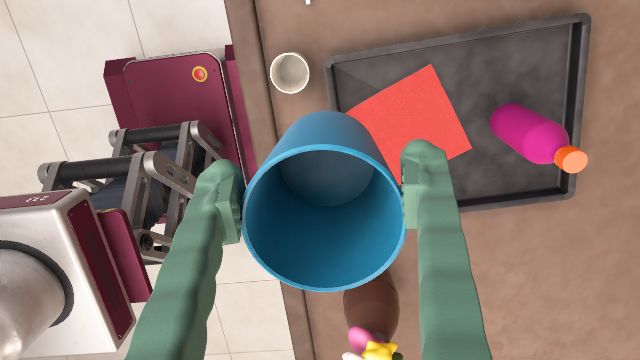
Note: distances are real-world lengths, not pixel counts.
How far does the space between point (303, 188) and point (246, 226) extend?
0.236 feet

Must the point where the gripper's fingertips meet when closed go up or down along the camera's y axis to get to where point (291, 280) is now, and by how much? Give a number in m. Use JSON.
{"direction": "down", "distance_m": 0.045}

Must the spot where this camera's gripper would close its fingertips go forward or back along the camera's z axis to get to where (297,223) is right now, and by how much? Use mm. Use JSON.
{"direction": "forward", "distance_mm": 33}

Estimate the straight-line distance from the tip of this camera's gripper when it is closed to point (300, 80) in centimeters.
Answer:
55.0

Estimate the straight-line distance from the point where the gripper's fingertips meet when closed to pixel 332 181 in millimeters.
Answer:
51

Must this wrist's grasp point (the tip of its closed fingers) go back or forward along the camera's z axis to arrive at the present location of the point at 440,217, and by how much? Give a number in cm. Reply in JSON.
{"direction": "back", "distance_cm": 6.0}

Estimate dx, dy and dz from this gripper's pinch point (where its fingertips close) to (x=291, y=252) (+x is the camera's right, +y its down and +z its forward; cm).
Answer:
(-1.4, 3.6, 1.1)

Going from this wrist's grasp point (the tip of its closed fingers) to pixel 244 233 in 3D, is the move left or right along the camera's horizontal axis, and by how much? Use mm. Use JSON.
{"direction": "left", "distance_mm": 32}

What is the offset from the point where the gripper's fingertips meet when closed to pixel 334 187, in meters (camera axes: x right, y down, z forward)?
(0.008, 0.006, 0.052)

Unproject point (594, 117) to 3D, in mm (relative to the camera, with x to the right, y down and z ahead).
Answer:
(502, -114, 707)

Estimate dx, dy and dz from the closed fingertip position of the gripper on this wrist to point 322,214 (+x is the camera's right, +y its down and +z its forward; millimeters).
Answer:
(1, 21, 49)

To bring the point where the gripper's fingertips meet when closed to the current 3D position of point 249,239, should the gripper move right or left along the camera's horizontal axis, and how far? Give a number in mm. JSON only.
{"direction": "left", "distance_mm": 30}

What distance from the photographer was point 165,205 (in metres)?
0.96

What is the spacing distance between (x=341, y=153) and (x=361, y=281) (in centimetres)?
7.8

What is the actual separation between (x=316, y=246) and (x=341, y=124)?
62 millimetres

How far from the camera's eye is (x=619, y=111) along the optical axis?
2.301 ft

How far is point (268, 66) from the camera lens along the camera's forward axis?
695mm

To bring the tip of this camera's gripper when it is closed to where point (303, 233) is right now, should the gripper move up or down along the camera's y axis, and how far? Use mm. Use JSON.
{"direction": "down", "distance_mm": 29}

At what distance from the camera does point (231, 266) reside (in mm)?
1820

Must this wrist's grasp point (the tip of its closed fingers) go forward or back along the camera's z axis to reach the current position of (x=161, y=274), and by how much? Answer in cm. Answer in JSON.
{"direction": "back", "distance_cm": 7.0}
